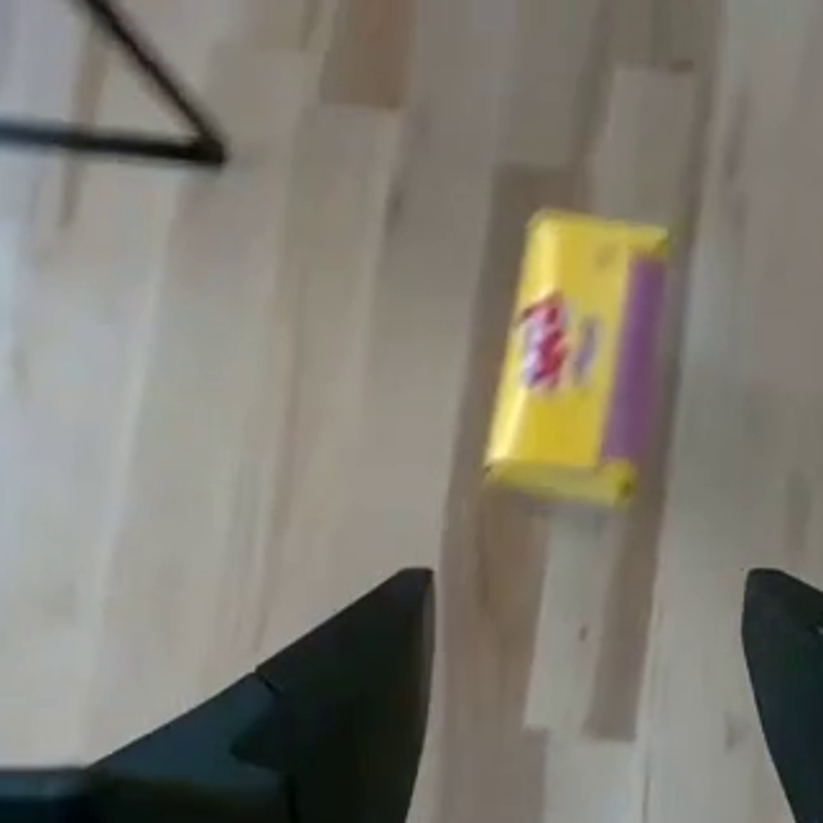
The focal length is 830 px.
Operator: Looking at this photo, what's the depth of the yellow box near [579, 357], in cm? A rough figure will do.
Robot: 21 centimetres
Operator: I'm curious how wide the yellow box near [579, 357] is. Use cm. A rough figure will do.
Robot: 4 centimetres
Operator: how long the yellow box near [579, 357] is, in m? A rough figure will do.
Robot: 0.07 metres
